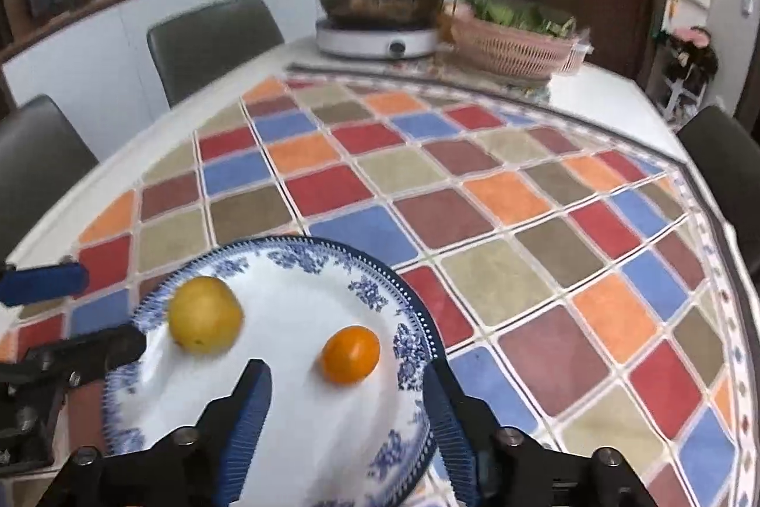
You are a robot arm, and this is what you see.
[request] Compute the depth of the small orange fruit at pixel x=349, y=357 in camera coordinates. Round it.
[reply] 7 inches
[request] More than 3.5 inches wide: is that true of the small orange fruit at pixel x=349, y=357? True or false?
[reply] false
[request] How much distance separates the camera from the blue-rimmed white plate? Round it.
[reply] 7 inches
